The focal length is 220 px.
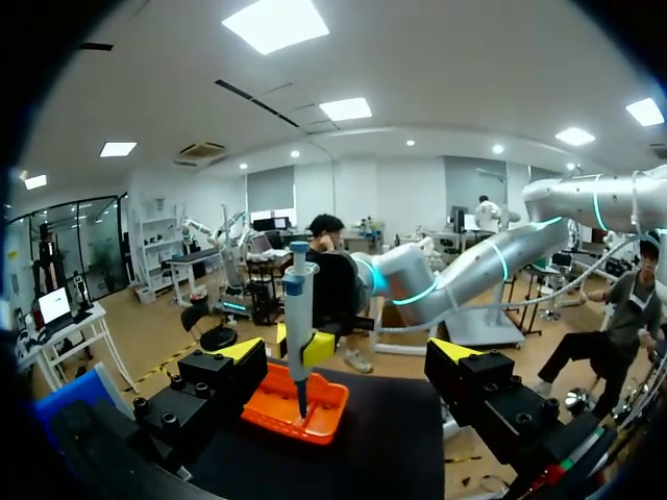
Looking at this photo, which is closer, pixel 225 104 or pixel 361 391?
pixel 361 391

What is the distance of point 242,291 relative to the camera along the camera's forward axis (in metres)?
2.520

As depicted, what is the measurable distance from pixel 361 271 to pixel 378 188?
4.858 metres

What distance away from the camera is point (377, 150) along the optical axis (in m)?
4.329

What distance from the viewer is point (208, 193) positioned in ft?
15.107

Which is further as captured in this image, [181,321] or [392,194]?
[392,194]

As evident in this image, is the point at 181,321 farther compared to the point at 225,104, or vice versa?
the point at 225,104

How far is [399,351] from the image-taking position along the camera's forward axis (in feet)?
5.893

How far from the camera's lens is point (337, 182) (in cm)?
512.4

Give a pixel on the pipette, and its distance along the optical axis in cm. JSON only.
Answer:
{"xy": [299, 314], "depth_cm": 19.9}

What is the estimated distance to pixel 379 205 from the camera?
16.310 ft

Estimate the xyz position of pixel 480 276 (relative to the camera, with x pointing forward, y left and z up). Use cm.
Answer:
(37.4, -26.7, -3.0)

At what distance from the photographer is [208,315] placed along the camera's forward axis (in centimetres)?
256.1

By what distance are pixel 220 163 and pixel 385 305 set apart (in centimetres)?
423.8

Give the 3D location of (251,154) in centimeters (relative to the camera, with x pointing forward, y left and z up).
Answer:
(364.6, 178.1, 205.1)

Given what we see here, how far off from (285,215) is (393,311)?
4431 millimetres

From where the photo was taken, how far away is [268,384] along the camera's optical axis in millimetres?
504

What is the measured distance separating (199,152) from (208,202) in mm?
1755
